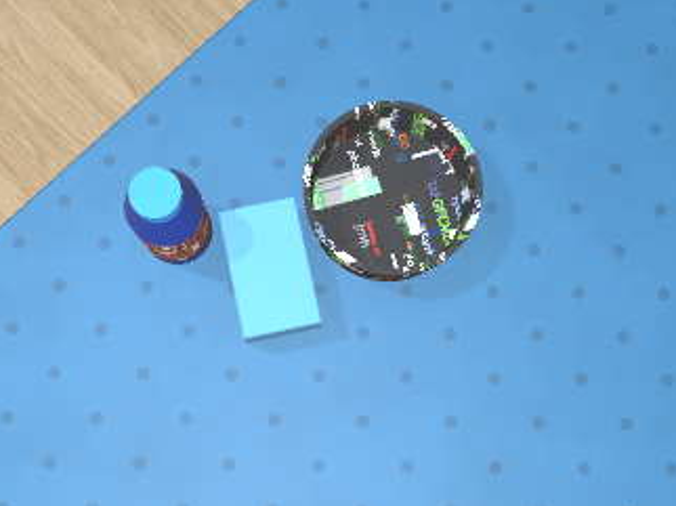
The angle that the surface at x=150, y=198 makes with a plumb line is 90 deg.
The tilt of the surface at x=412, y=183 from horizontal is 0 deg.
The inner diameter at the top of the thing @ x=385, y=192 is 10.6 cm.
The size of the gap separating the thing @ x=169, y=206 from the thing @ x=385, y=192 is 6.2 cm.
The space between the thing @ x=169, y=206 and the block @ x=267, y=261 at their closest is 0.7 cm.
